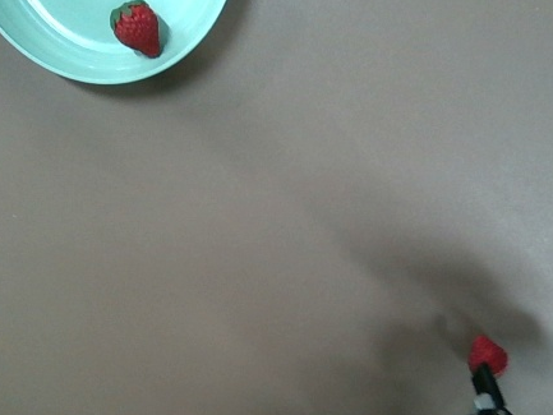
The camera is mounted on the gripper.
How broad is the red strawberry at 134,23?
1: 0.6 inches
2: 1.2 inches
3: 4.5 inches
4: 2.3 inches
2
